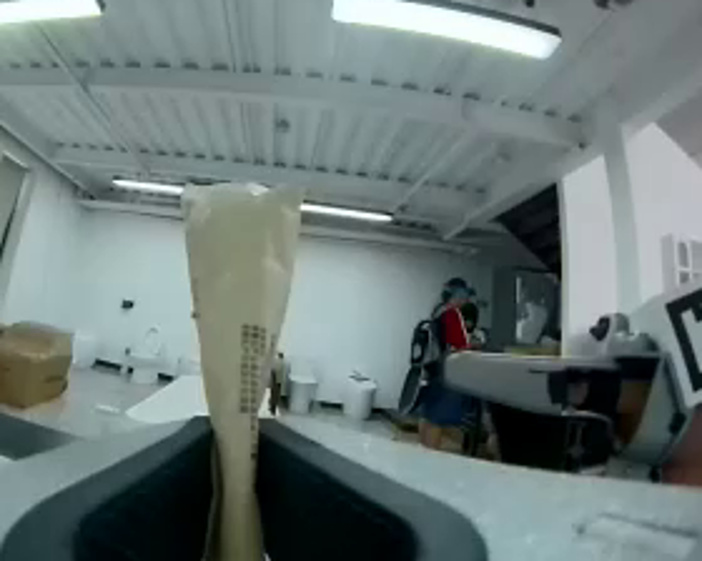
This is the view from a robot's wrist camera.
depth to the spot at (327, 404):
515.7 cm
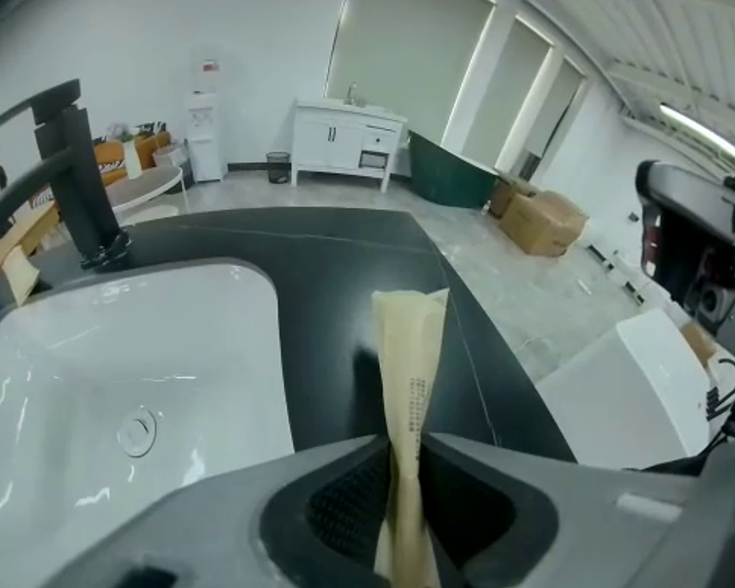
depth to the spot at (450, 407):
14.6 cm
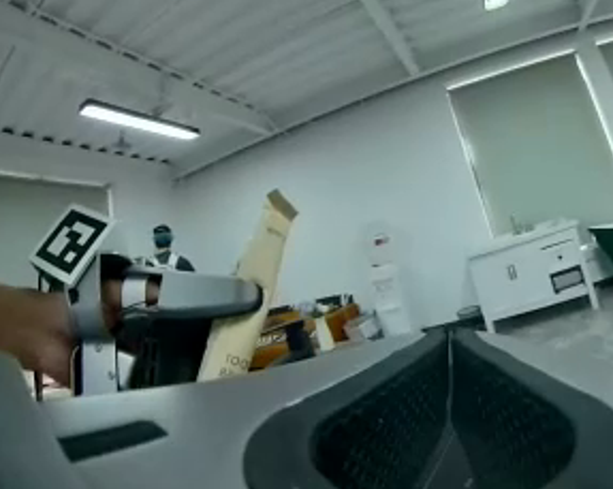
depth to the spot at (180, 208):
526.9 cm
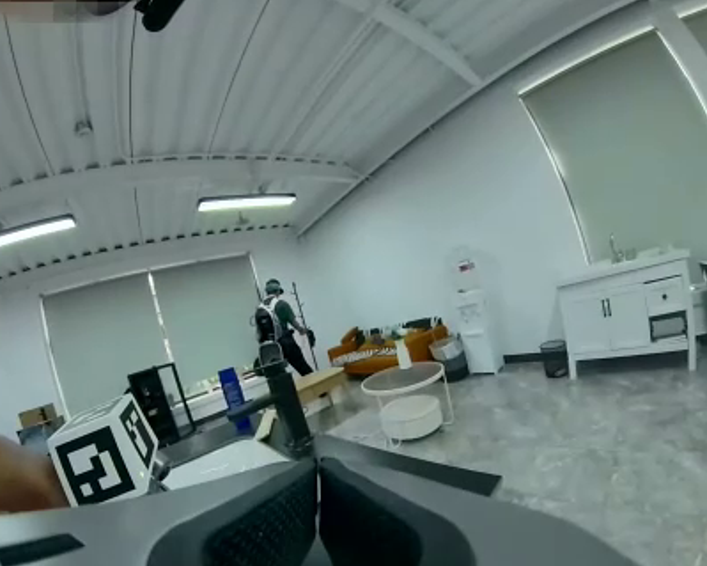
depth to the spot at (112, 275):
311.6 cm
